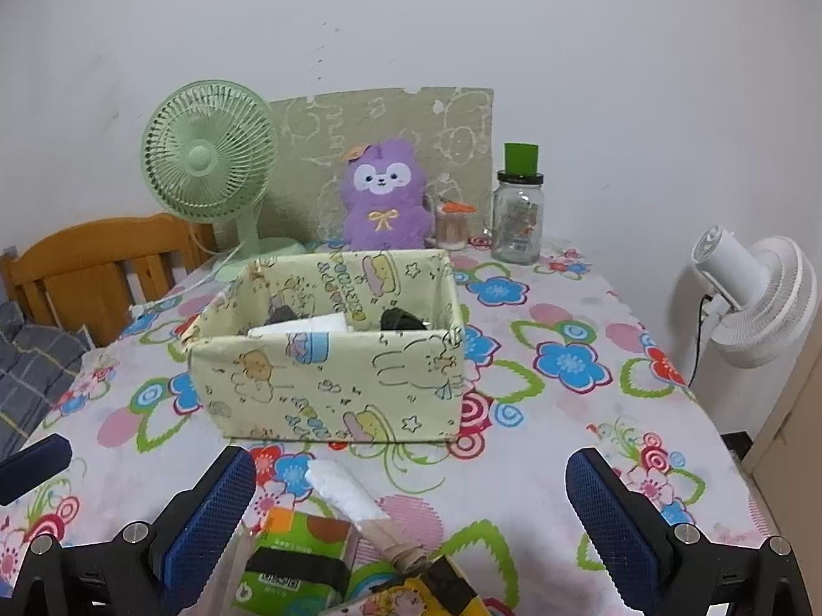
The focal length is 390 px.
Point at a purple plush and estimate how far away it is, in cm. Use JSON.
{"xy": [382, 196], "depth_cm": 55.6}
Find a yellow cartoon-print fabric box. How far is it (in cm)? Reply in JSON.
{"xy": [329, 358], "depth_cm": 23.3}
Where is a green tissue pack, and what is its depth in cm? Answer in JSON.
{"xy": [298, 567], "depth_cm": 17.4}
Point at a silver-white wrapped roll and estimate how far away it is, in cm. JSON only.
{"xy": [351, 492], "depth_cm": 22.1}
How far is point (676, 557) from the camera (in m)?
0.056
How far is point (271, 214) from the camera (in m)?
0.687
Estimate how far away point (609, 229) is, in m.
0.663
